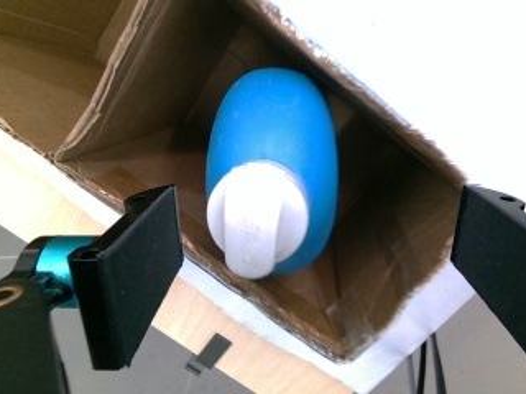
Planning a pinch grasp on the bottle at column 272, row 174: how wide is it? Answer: 2.0 inches
Now determine: the bottle at column 272, row 174 or the box at column 59, row 94, which is farther from the camera? Answer: the box
What depth does the camera see the cap at column 258, row 217 at? Answer: 4.2 inches
